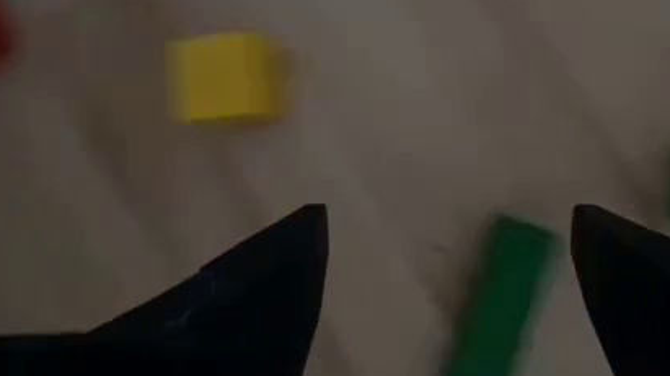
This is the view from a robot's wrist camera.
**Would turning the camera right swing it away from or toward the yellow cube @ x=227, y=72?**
Away from.

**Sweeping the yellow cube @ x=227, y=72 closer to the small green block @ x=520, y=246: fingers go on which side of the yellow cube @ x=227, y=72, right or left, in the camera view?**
Left.

